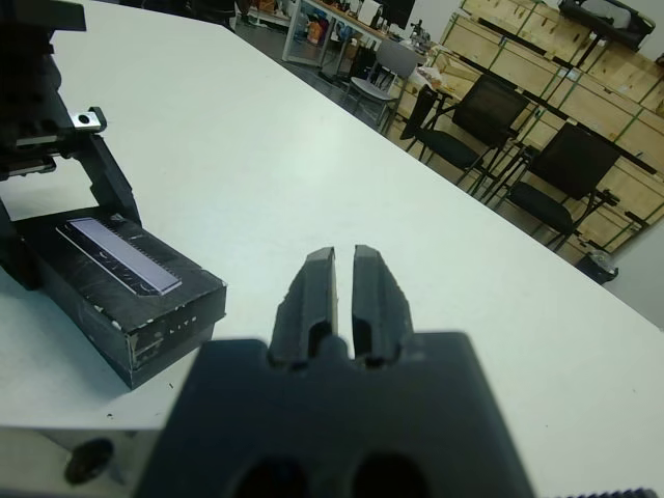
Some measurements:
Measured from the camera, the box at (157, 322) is 14 cm away.
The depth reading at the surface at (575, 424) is 26 cm.
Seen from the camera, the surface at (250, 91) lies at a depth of 53 cm.
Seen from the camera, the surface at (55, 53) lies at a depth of 38 cm.
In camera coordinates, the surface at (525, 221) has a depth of 237 cm.
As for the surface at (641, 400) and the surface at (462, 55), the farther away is the surface at (462, 55).
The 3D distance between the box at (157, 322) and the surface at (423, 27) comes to 377 cm.
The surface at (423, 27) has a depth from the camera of 296 cm.
